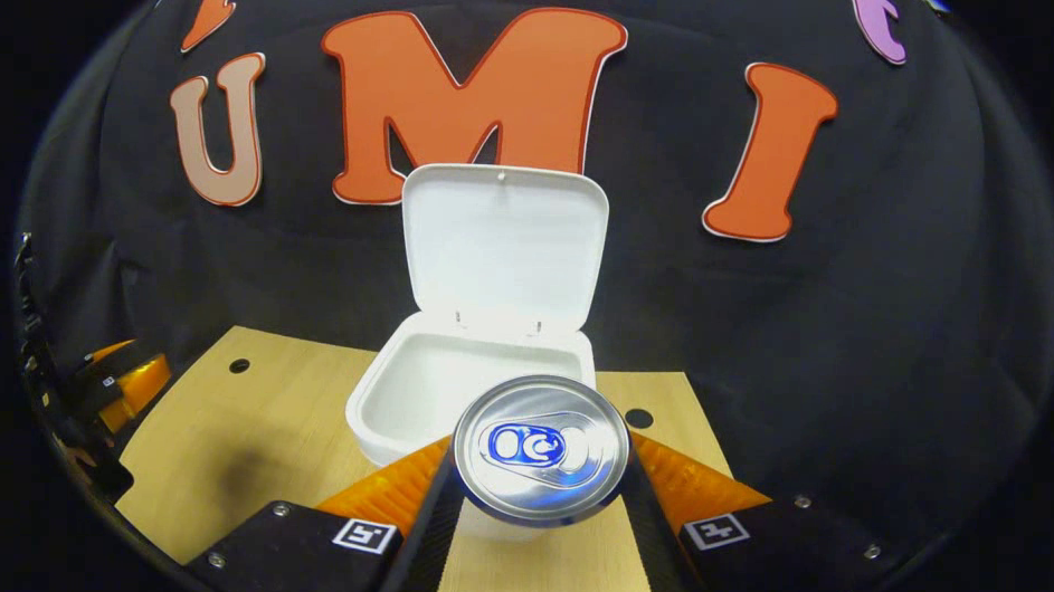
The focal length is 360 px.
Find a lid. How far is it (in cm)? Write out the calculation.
Location: (504, 225)
Edges: (405, 240), (601, 252)
Size in the image = sqrt((601 - 405)^2 + (252 - 240)^2) = 196 px
Real size ≈ 18.5 cm
Depth = focal length * real size / size in the image = 360 * 18.5 / 196 = 34.0 cm
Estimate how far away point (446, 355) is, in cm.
39.7
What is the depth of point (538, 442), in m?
0.099
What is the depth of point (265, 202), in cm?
39.9
